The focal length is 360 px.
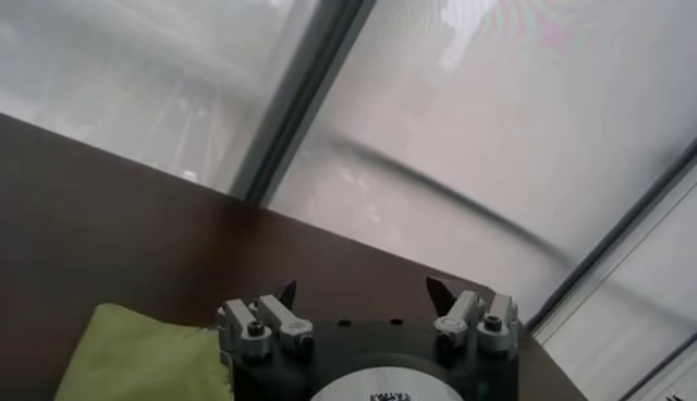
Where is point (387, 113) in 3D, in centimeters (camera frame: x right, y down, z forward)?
(8.5, -20.0, 81.6)

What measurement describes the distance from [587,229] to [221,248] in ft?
3.754

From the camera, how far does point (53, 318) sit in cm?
30.8

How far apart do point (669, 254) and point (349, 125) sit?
4.198ft

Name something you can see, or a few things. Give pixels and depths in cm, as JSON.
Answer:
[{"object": "shirt", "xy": [142, 355], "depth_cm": 31.7}]

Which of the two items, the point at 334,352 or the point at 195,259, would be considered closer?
the point at 334,352

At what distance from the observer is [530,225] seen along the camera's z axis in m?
1.078

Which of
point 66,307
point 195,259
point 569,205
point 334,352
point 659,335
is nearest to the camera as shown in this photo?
point 334,352

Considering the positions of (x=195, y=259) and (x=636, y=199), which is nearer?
(x=195, y=259)

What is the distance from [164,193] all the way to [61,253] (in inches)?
7.20

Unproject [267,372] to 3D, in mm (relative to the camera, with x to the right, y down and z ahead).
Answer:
(-32, 65, 137)

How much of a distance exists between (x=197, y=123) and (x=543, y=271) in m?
1.130

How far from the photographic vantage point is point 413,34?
748 mm

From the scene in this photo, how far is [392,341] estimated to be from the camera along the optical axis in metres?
0.156

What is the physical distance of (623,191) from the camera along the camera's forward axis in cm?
110.7

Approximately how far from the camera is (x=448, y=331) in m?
0.154

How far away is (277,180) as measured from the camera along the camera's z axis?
814mm

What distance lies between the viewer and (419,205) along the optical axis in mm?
951
